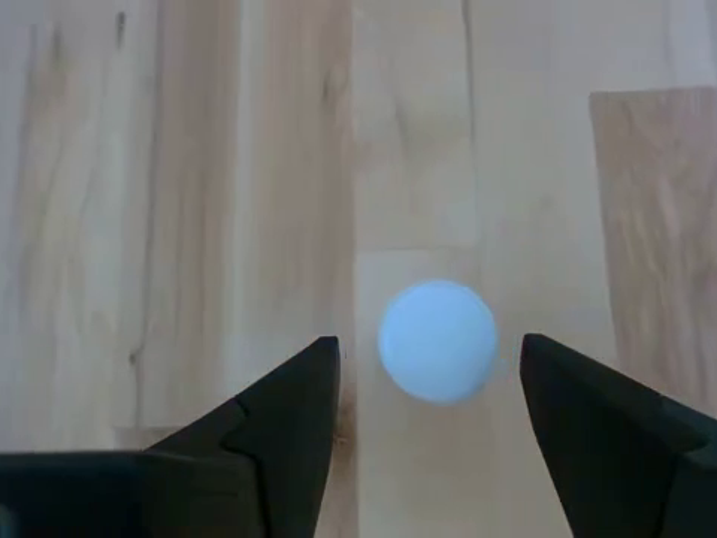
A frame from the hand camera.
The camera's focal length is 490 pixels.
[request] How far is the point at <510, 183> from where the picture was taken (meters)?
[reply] Looking through the camera, the point at <510, 183> is about 0.171 m away.
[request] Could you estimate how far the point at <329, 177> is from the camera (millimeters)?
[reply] The z-distance from the camera to the point at <329, 177> is 180 mm.
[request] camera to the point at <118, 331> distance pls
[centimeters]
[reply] The point at <118, 331> lies at roughly 17.8 cm from the camera.
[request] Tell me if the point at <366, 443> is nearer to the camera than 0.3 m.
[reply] yes
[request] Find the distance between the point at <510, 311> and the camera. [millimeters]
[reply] The estimated depth of the point at <510, 311> from the camera is 163 mm.
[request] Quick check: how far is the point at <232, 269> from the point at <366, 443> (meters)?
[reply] The segment joining the point at <232, 269> and the point at <366, 443> has a length of 0.077 m.
